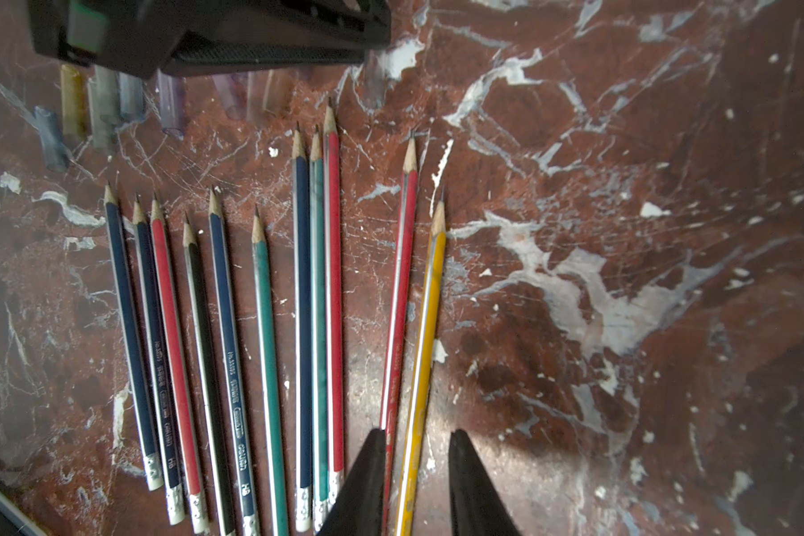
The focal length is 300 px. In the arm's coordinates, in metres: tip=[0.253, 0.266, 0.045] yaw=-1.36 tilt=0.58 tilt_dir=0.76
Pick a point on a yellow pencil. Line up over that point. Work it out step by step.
Yellow pencil: at (414, 434)
Going straight down, the gripper lands at: (445, 398)
Gap right in the picture ≈ -0.014 m
Gap up in the picture ≈ -0.016 m
Picture right, in the arm's axes = (cos(yaw), sin(yaw)) = (cos(-1.36), sin(-1.36)) = (0.209, -0.978)
Picture up, in the arm's axes = (-sin(yaw), cos(yaw)) = (0.978, 0.209)
Move = gap right × picture right + gap up × picture up = -0.014 × (0.209, -0.978) + (-0.016) × (0.978, 0.209) = (-0.019, 0.010) m
Target = tip + move = (0.253, 0.266) + (-0.019, 0.010) = (0.234, 0.276) m
Length of the move = √((-0.019)² + 0.010²) = 0.021 m
Lined up before the move (within 0.02 m)? 0.021 ≥ 0.02, so no
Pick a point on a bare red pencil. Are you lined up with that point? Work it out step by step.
Bare red pencil: at (331, 135)
Going straight down, the gripper lands at: (445, 398)
Gap right in the picture ≈ -0.053 m
Gap up in the picture ≈ 0.111 m
Picture right, in the arm's axes = (cos(yaw), sin(yaw)) = (cos(-1.36), sin(-1.36)) = (0.209, -0.978)
Picture up, in the arm's axes = (-sin(yaw), cos(yaw)) = (0.978, 0.209)
Move = gap right × picture right + gap up × picture up = -0.053 × (0.209, -0.978) + 0.111 × (0.978, 0.209) = (0.097, 0.075) m
Target = tip + move = (0.253, 0.266) + (0.097, 0.075) = (0.350, 0.341) m
Length of the move = √(0.097² + 0.075²) = 0.123 m
Lined up (within 0.02 m)? 0.123 ≥ 0.02, so no
